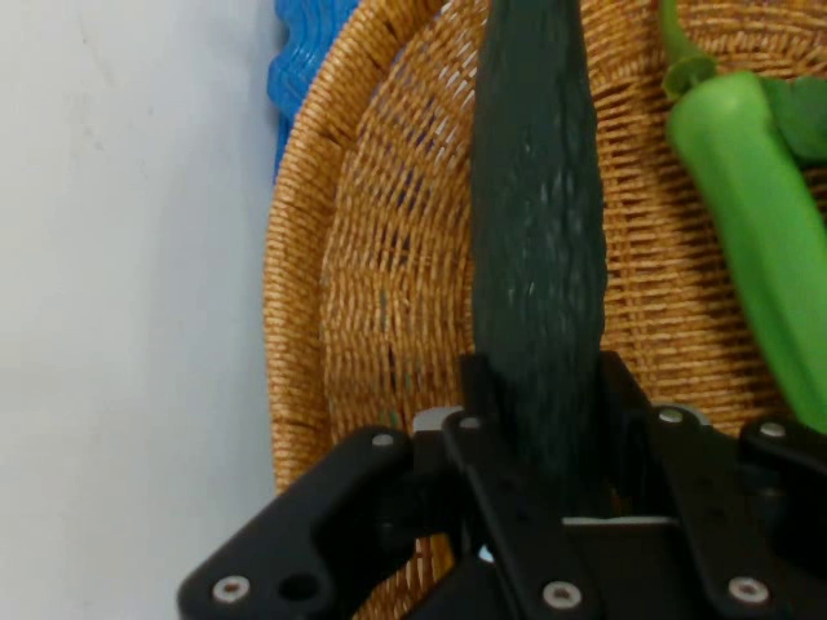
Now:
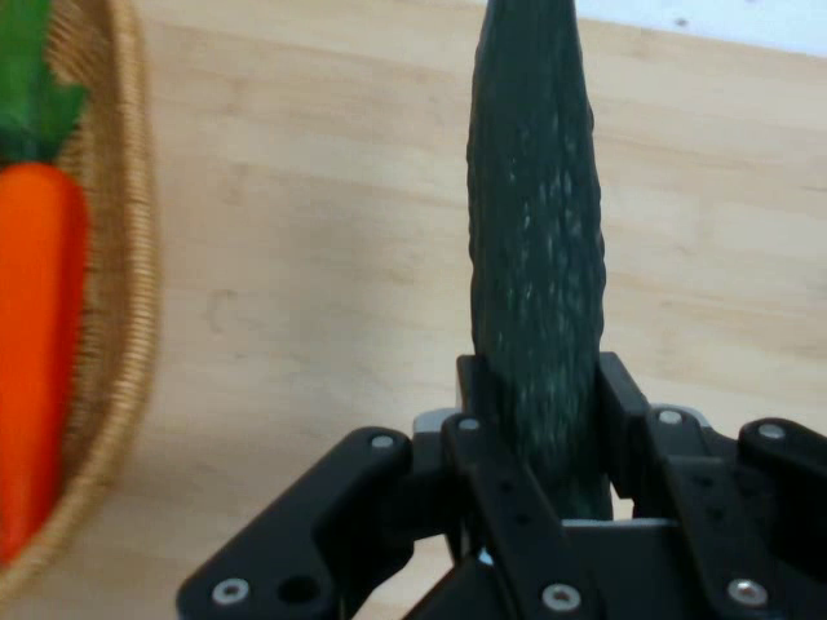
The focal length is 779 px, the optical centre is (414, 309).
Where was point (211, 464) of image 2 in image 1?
out of view
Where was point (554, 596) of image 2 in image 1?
on the gripper
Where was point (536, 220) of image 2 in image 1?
moved
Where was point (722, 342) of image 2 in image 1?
out of view
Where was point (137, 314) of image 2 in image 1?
out of view
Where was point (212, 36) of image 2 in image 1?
out of view
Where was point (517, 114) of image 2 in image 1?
moved
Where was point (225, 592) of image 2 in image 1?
on the gripper
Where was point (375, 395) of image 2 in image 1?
out of view
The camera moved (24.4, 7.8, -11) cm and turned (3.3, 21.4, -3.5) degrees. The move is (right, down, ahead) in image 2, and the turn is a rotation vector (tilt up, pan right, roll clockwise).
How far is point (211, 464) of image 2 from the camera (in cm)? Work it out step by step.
Same point in image 1: out of view, so can't triangulate
Depth ≈ 35.4 cm
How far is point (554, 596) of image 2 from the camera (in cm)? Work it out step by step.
Same point in image 1: it moves with the camera, so can't triangulate
Depth ≈ 9.5 cm
